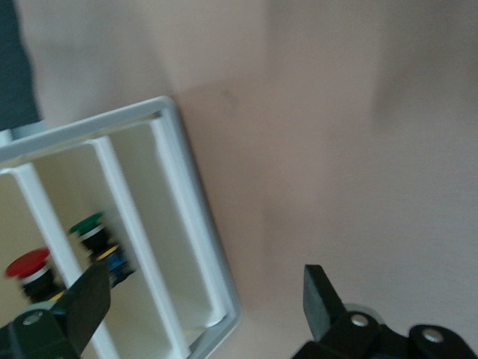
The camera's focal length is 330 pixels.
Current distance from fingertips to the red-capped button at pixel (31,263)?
21.9 centimeters

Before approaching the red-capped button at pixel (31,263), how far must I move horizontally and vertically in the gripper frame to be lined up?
left by 16.9 centimeters, then down by 4.5 centimeters

